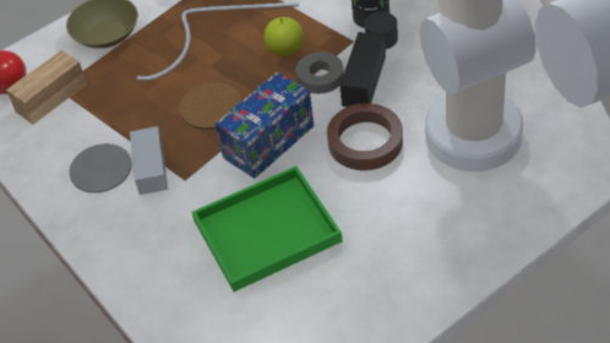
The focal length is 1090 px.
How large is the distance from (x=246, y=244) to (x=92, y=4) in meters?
0.55

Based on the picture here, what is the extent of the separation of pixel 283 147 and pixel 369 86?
0.505 ft

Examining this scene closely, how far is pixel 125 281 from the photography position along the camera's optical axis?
4.698 feet

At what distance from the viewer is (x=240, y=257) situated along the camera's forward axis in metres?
1.44

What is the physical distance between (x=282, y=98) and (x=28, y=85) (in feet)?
1.29

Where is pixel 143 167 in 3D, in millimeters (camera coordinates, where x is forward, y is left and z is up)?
(1513, 224, 6)

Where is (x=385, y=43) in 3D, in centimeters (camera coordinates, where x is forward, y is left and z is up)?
(163.8, -12.2, 19.4)

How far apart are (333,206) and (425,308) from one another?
0.669ft

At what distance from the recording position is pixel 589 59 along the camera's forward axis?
3.189 ft

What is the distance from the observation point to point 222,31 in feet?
5.68

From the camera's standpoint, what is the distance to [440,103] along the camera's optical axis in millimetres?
1539

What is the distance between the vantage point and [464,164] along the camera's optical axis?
4.873 feet

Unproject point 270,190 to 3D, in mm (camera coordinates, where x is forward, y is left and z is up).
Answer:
(1505, 48, -26)

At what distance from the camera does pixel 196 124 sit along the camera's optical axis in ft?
5.24

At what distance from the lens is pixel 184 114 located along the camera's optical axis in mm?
1614

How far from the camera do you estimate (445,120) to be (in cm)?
151.7

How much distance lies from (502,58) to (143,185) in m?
0.52
